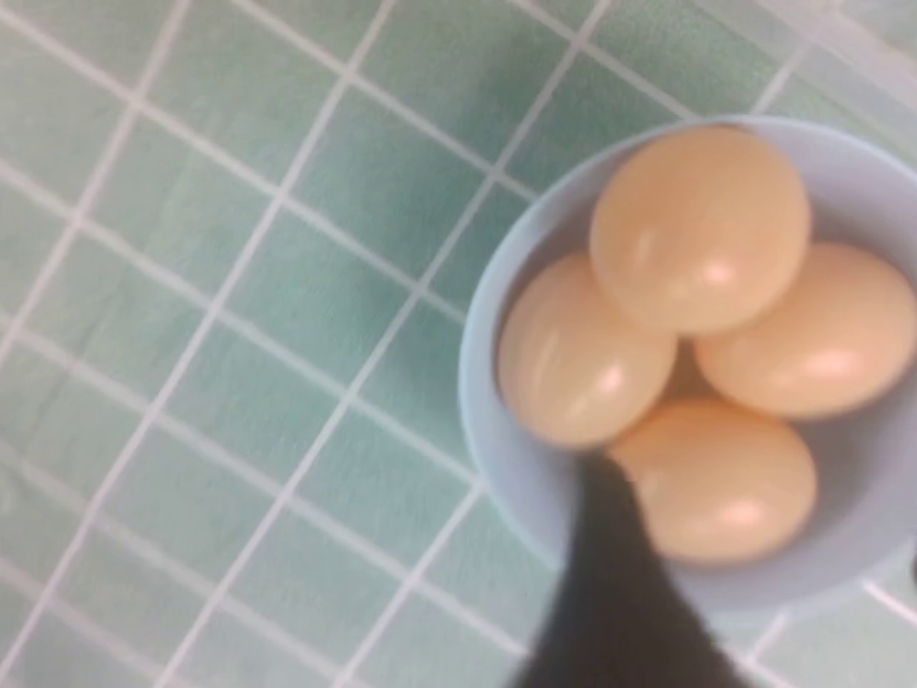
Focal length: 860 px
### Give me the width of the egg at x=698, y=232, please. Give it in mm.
44 mm

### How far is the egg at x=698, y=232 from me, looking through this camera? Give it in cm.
17.3 cm or so.

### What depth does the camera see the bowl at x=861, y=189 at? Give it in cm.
19.6 cm or so.

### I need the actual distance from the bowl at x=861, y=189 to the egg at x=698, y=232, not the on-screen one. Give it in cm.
Approximately 5.0 cm.

